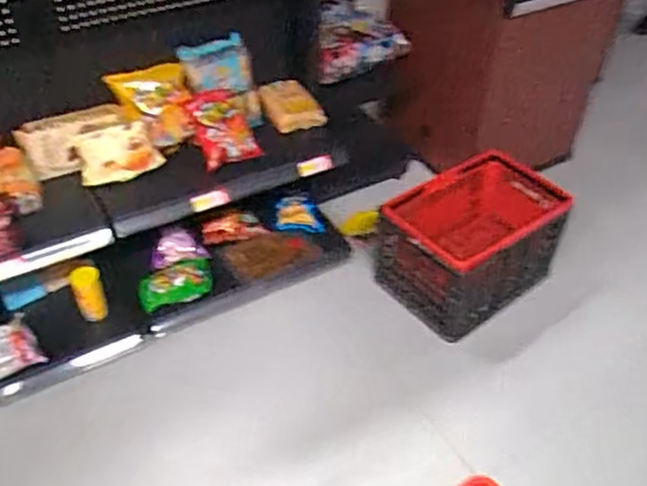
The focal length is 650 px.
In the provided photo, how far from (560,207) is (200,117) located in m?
1.023

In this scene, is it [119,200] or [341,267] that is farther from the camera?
[341,267]

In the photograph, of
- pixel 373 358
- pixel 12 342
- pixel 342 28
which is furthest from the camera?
pixel 342 28

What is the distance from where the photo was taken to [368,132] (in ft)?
6.182

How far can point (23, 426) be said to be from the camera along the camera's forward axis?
1.656 meters

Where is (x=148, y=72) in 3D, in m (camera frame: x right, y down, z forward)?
(-0.472, -0.461, 1.751)

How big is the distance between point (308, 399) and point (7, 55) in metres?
1.214

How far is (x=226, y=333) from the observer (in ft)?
6.232

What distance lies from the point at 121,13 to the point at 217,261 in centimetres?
74.2

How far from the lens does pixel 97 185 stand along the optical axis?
68.11 inches

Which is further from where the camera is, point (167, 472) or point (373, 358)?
point (373, 358)

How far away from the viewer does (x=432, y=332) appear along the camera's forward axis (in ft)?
6.152

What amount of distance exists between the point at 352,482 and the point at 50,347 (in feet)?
2.901

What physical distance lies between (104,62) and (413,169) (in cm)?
107.2

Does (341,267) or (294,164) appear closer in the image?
(294,164)

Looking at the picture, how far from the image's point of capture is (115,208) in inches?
68.29

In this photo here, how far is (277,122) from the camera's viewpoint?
1.878m

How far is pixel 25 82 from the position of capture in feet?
5.728

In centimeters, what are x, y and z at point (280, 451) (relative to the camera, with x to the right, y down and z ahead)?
(-11.5, 55.8, 173.8)

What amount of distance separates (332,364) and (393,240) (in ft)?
1.303

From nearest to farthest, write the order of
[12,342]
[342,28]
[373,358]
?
1. [12,342]
2. [373,358]
3. [342,28]

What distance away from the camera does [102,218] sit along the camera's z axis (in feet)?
5.678

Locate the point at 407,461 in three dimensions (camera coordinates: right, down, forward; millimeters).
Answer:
(222, 573, 1705)
